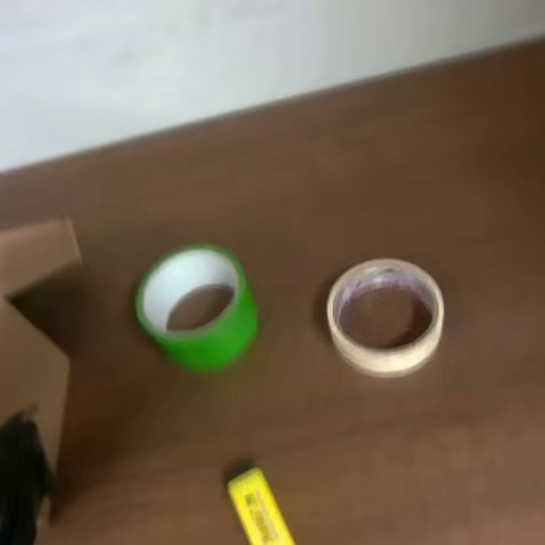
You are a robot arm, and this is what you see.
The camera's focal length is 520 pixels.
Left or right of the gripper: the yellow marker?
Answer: To bring the tool in line with the yellow marker, nudge it left.
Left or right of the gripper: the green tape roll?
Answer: To bring the tool in line with the green tape roll, nudge it left.
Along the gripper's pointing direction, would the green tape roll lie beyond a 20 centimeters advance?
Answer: yes
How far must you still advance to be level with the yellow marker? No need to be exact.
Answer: The remaining forward travel before the fingers are even with the yellow marker is 17 centimeters.
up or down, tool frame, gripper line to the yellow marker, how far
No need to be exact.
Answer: The tool-frame vertical offset from the gripper line to the yellow marker comes out to 22 centimeters down.
